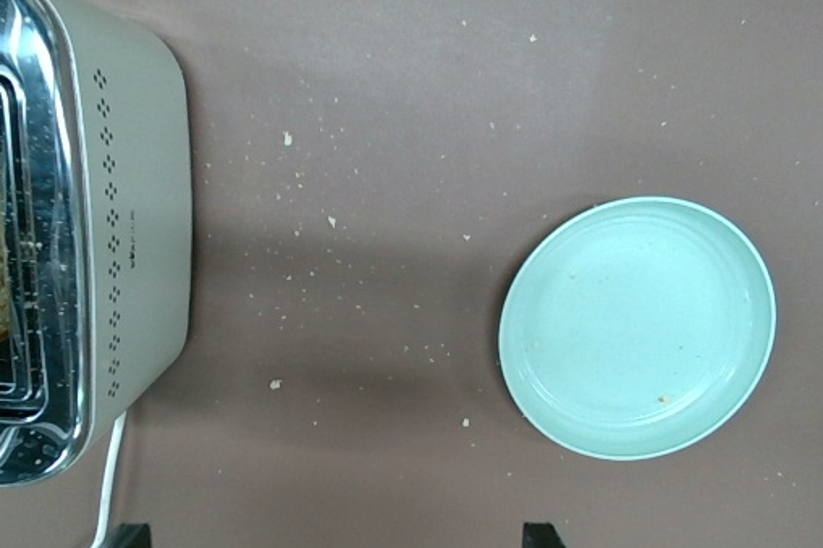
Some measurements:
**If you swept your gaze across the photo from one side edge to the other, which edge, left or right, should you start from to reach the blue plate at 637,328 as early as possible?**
Right

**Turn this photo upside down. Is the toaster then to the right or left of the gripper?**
Right

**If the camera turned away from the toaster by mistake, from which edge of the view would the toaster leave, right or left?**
Left

